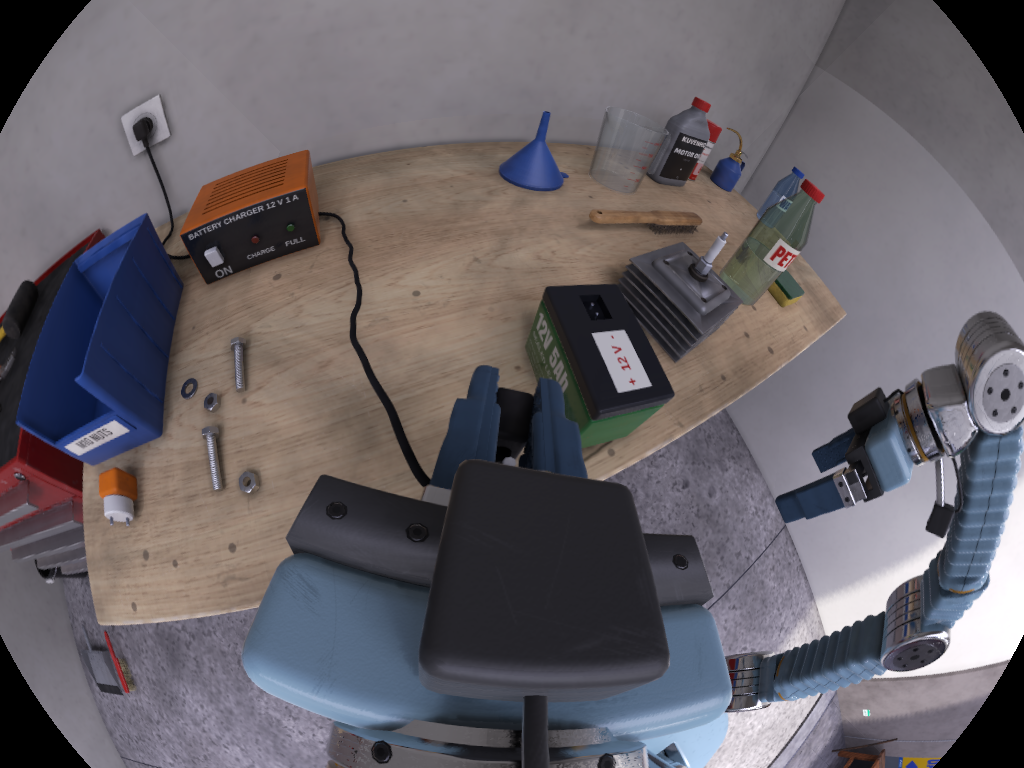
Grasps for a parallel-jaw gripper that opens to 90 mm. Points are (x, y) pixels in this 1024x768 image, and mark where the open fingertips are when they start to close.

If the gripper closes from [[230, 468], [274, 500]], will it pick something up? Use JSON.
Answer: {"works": true}

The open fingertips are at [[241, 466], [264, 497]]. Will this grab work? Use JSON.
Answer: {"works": true}

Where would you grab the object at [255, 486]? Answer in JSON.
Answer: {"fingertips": [[243, 505], [259, 463]]}

